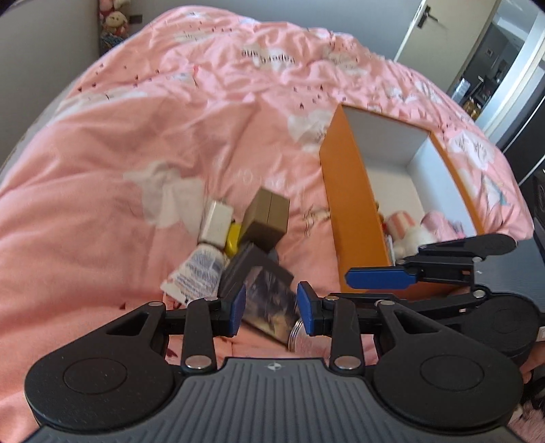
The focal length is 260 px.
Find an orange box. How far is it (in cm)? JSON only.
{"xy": [354, 218], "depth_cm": 31.2}
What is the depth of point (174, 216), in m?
0.296
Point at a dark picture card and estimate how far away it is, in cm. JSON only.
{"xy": [269, 303], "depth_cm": 27.1}
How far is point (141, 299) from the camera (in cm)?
22.4
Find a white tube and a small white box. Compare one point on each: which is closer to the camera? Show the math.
White tube: pixel (201, 269), depth ≈ 26.9 cm
Small white box: pixel (216, 225), depth ≈ 32.5 cm
Depths: 26.9 < 32.5
Closer to the camera: white tube
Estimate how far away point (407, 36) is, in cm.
150.9
